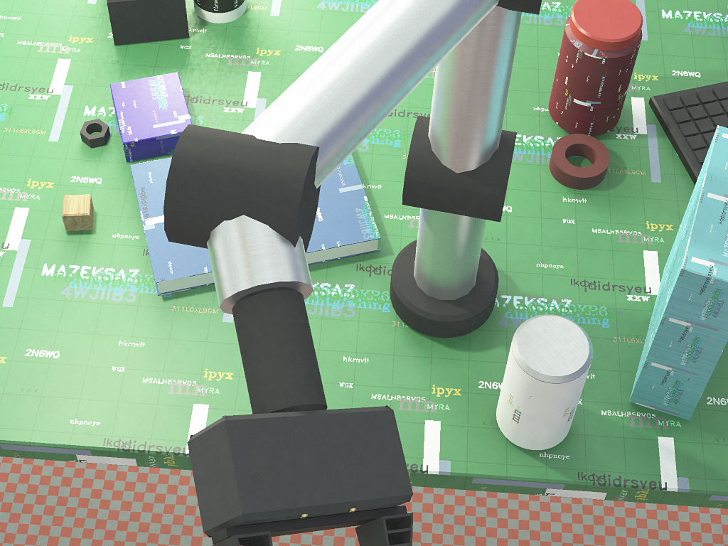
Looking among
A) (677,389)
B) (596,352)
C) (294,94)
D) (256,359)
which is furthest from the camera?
(596,352)

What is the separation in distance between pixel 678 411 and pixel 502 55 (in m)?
0.38

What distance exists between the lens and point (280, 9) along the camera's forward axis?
1.43 meters

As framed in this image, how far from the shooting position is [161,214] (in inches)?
48.26

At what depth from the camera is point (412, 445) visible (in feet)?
3.65

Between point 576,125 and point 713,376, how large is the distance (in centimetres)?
30.4

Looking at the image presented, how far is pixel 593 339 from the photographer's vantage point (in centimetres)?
118.1

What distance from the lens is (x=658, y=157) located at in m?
1.31

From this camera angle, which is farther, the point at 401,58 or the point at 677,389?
the point at 677,389

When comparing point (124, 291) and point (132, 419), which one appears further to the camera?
point (124, 291)

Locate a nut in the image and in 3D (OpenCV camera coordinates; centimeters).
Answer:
[92, 129], at (-27.8, -14.8, 130.8)

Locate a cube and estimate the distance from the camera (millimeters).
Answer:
(77, 212), 1218 millimeters

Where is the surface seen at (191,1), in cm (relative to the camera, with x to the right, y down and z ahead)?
(-19.4, -30.4, 143.0)

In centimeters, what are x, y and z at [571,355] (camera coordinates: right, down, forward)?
(16.7, 6.6, 102.6)

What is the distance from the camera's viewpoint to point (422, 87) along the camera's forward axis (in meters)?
1.36

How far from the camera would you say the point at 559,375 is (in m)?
1.01

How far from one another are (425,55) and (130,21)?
0.61 m

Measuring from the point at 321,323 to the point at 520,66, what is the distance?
39.8 centimetres

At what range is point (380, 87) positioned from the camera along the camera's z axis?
2.681 feet
